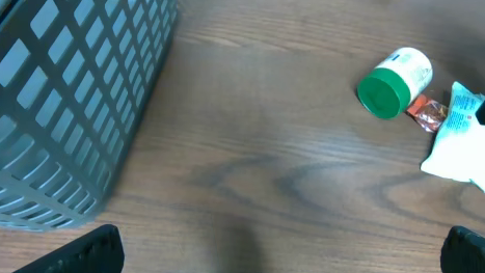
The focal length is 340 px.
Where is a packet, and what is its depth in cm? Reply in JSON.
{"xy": [460, 161], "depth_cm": 42.3}
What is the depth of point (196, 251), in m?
0.362
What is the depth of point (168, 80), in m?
0.471
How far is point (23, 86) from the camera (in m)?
0.202
